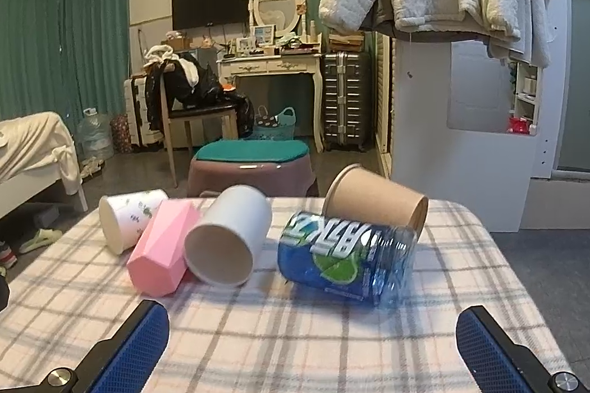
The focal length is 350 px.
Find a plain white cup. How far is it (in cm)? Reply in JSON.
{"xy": [222, 247], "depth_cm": 30.5}
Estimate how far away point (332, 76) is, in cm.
222.5
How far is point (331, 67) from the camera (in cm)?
220.0
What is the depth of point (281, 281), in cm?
32.9
